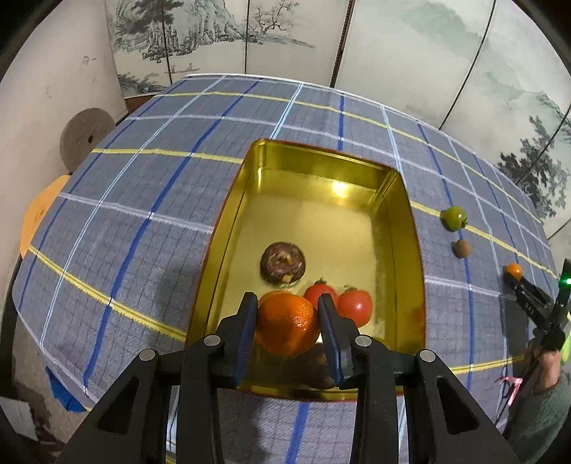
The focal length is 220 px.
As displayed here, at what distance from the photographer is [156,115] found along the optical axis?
0.330 m

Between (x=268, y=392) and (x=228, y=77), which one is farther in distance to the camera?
(x=228, y=77)

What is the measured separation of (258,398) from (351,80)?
945 millimetres

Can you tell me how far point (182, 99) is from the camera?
1.202 feet

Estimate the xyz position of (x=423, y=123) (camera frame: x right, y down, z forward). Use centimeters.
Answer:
(36.3, -31.2, 43.5)

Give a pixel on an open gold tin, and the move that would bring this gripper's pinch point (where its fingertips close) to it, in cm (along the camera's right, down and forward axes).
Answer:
(321,157), offset (4.1, -13.1, 10.6)

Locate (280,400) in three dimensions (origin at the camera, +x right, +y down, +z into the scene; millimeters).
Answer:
(-4, 132, 147)

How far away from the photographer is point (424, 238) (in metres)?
0.243

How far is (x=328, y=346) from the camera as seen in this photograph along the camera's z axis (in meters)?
0.082

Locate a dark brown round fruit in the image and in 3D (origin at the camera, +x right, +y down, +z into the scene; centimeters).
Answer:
(283,263), at (-0.2, 1.8, 18.1)

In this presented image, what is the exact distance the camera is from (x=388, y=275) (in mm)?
212

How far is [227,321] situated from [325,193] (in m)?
0.206

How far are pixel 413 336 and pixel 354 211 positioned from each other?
15.4cm

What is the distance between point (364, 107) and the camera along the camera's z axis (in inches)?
16.20

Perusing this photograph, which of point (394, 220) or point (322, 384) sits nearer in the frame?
point (322, 384)

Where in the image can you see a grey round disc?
(86, 137)

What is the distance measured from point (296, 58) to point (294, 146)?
2.601ft

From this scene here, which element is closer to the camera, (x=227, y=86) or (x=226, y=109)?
(x=226, y=109)

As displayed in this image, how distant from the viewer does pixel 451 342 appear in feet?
0.583

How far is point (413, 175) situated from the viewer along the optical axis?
30.6 centimetres
